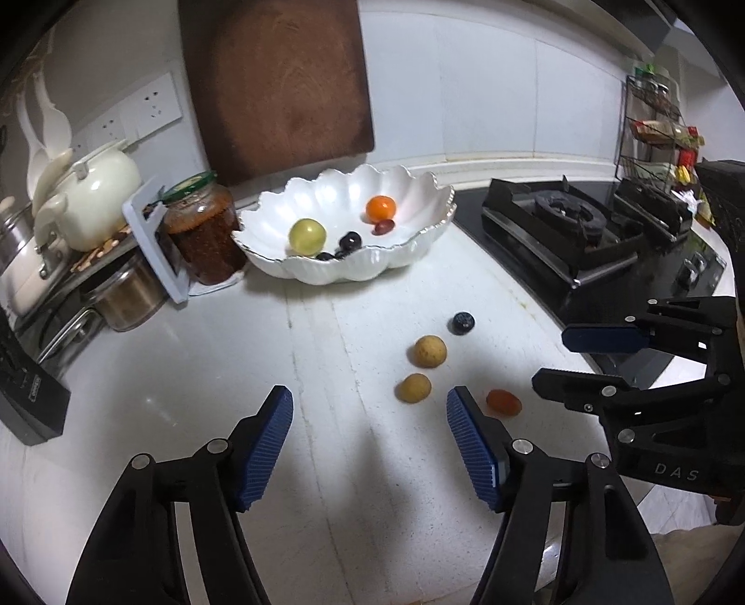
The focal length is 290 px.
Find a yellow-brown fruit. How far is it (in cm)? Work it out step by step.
Location: (412, 387)
Opposite edges: (400, 400), (428, 378)
Size in pixels = sqrt((428 - 400)**2 + (400 - 378)**2) = 36 px
Physical size ~ 2.7 cm
Distance from the camera = focal length * physical size / size in pixels = 290 * 2.7 / 36 = 21.8 cm
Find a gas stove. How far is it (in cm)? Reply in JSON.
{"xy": [564, 224], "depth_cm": 29.7}
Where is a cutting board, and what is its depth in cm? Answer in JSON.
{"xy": [279, 79], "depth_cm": 29.2}
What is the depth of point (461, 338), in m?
0.251
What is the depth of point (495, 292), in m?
0.288
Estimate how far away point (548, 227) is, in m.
0.282
